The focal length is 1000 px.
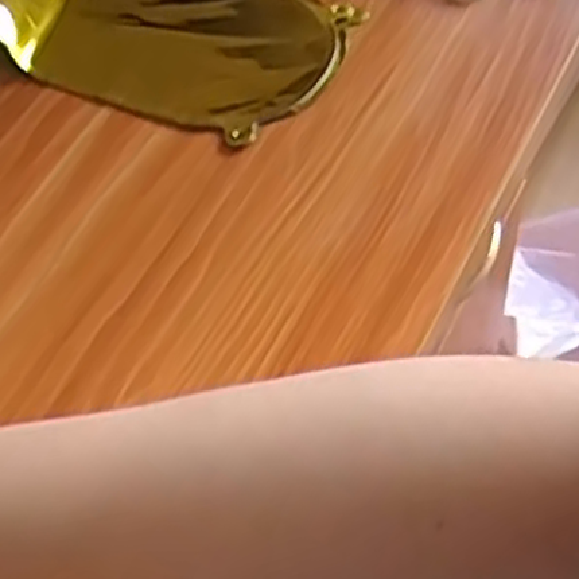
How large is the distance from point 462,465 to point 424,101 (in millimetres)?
247

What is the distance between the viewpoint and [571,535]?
0.314 meters

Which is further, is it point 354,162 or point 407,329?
point 354,162

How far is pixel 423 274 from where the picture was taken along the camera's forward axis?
45.2 cm

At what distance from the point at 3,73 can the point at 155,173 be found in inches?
4.63

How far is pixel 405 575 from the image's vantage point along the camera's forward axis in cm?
33.1

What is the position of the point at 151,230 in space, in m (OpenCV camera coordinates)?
(-0.064, -0.027, 0.467)

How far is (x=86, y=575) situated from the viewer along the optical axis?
344 millimetres

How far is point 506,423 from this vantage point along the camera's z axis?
1.048 feet

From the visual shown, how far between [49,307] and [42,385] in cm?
3.6

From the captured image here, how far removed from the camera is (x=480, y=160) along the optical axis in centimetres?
48.9

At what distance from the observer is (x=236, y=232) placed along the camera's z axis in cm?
46.7

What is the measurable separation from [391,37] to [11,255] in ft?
0.760

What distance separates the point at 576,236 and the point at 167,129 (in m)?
0.753

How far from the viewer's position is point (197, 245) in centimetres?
46.3

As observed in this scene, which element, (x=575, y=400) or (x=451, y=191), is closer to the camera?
(x=575, y=400)

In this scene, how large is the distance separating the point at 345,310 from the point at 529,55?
200 millimetres

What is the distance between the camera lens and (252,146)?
0.496 m

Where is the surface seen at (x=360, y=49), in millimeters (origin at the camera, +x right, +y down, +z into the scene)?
(38, -130, 536)

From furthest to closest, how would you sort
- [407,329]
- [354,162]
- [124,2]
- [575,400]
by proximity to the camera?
[124,2] → [354,162] → [407,329] → [575,400]

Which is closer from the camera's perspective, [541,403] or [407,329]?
[541,403]

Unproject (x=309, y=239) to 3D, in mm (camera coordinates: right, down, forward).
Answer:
(9, -23, 463)

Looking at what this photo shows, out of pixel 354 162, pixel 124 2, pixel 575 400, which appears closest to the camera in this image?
pixel 575 400
